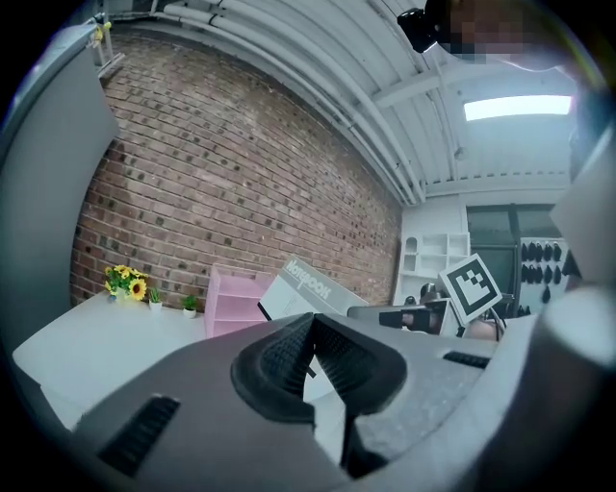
**Question:** Looking at this photo, is point (229, 233) or point (411, 170) farther from where the picture was taken?
**Answer:** point (411, 170)

**Question:** what is distance of point (198, 264) to the camera
**Answer:** 616 mm

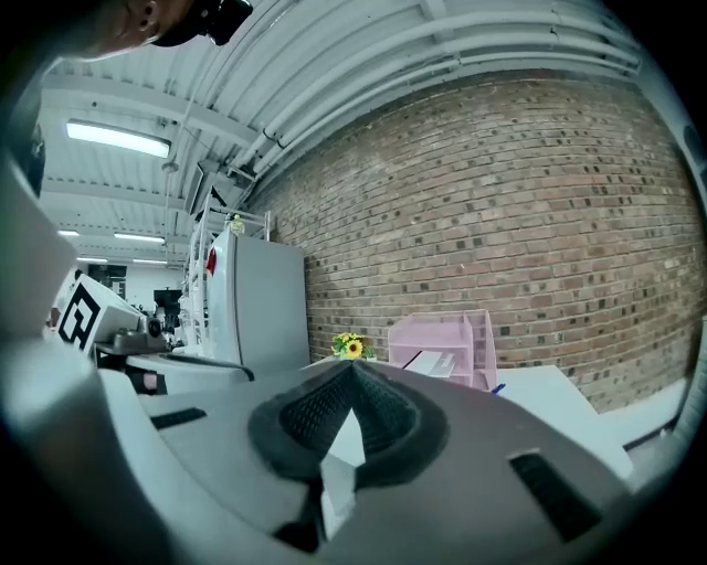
**Question:** Looking at this photo, is point (373, 339) or point (323, 136) farther from where the picture was taken?
**Answer:** point (323, 136)

**Question:** what is distance of point (464, 366) to the camera
**Answer:** 370 mm

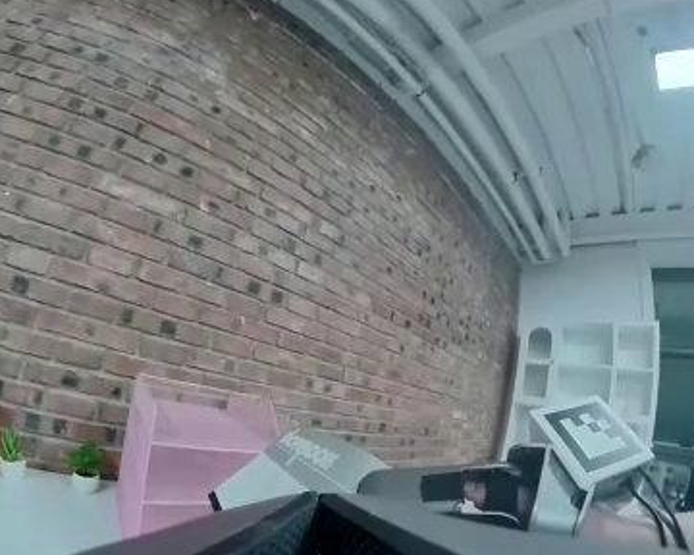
**Question:** Looking at this photo, is point (498, 180) or point (153, 112) farther from where the picture was taken?
**Answer:** point (498, 180)

**Question:** what is distance of point (413, 446) to the camera
**Answer:** 1219 mm

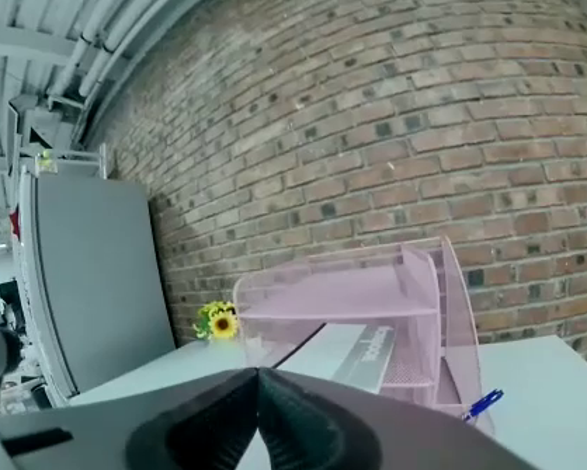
**Question:** Looking at this photo, is point (436, 286) or point (94, 330) farther from where the picture was taken?
**Answer:** point (94, 330)

**Question:** what is distance of point (243, 79) to the camera
**Answer:** 699 mm

